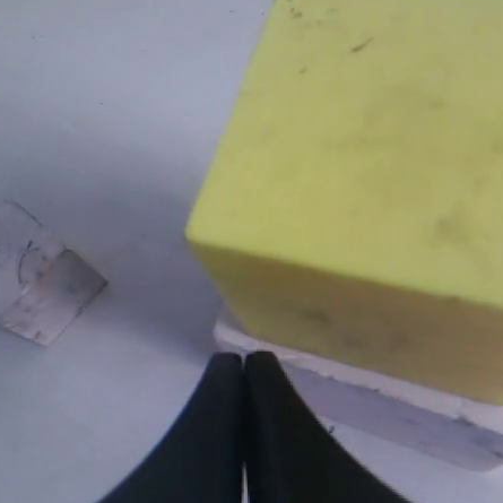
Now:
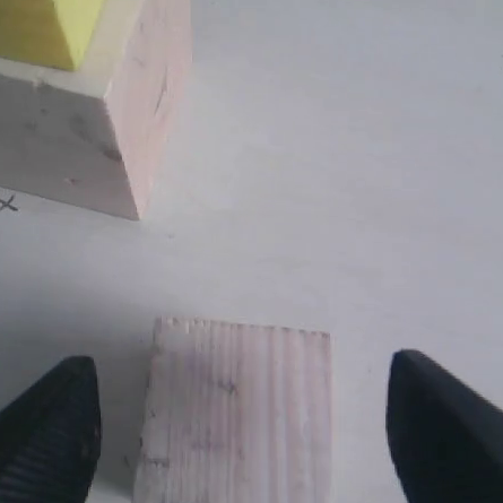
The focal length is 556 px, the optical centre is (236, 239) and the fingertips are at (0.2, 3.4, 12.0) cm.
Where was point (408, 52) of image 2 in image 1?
out of view
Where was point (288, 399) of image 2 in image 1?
out of view
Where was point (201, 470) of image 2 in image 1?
out of view
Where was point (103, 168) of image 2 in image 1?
[480, 455]
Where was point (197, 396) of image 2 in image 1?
out of view
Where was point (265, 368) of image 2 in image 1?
out of view
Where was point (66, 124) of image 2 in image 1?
[464, 437]
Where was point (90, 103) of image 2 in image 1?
out of view
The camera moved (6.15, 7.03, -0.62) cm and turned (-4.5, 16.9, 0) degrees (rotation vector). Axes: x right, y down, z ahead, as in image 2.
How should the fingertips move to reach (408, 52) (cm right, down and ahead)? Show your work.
Match in image 1: out of view, so can't triangulate
Depth: about 25.4 cm
Right of the camera = (x - centre x) * depth / focal length = (408 - 236) * 25.4 / 556 = 7.9 cm
Down from the camera = (y - centre y) * depth / focal length = (52 - 239) * 25.4 / 556 = -8.5 cm
Offset = (right, down, depth) - fingertips = (7.9, -8.5, 25.4) - (0.2, 3.4, 12.0) = (7.7, -11.9, 13.4) cm
Between the fingers? no
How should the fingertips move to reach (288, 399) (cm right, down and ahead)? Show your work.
Match in image 1: out of view, so can't triangulate
Depth: about 14.9 cm
Right of the camera = (x - centre x) * depth / focal length = (288 - 236) * 14.9 / 556 = 1.4 cm
Down from the camera = (y - centre y) * depth / focal length = (399 - 239) * 14.9 / 556 = 4.3 cm
Offset = (right, down, depth) - fingertips = (1.4, 4.3, 14.9) - (0.2, 3.4, 12.0) = (1.2, 0.9, 2.9) cm
Between the fingers? no
